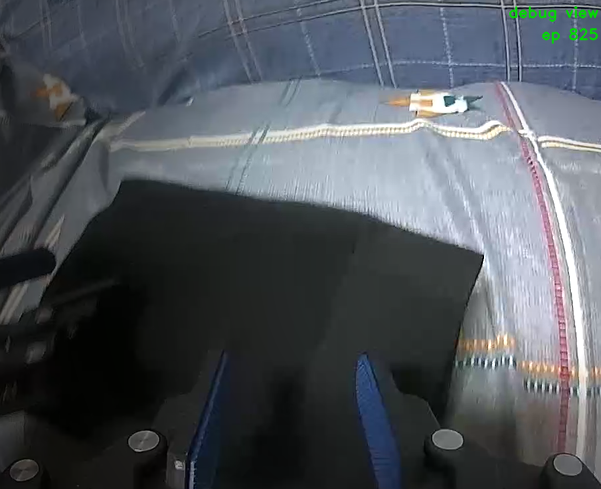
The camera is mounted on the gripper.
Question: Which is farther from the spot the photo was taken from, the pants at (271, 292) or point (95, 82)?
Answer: point (95, 82)

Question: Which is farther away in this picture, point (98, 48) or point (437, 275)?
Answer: point (98, 48)

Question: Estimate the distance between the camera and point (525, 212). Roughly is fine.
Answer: 240 mm

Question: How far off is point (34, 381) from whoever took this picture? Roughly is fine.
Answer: 111 mm

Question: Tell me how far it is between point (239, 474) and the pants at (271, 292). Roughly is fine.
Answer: 79 mm

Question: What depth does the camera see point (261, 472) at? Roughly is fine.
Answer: 145 mm

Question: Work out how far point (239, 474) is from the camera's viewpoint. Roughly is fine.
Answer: 145 mm

